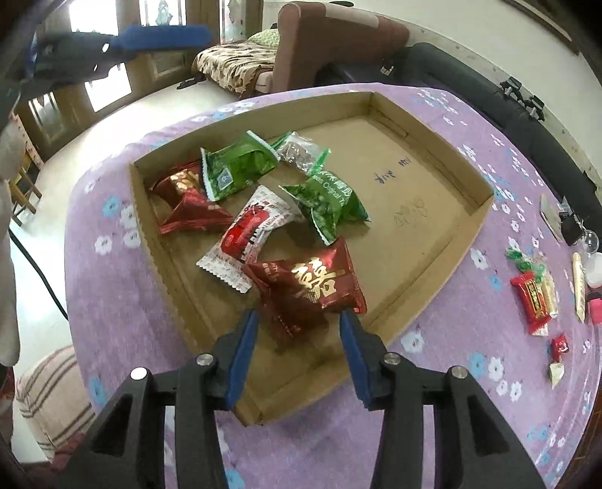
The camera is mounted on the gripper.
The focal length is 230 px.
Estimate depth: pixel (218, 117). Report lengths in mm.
221
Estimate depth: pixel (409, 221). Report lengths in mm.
184
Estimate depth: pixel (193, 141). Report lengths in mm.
163
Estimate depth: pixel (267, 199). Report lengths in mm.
153
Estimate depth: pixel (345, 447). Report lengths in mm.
104
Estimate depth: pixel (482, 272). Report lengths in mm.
174
